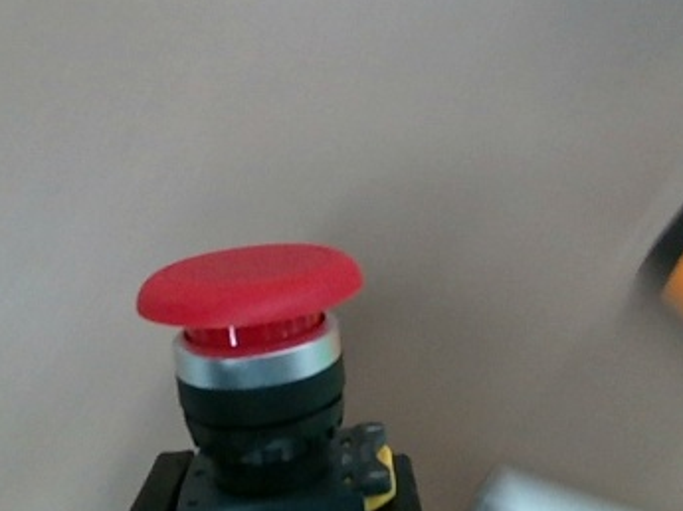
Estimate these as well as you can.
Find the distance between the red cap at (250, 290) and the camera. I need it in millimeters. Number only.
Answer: 131
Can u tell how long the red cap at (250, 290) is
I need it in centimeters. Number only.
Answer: 4.0
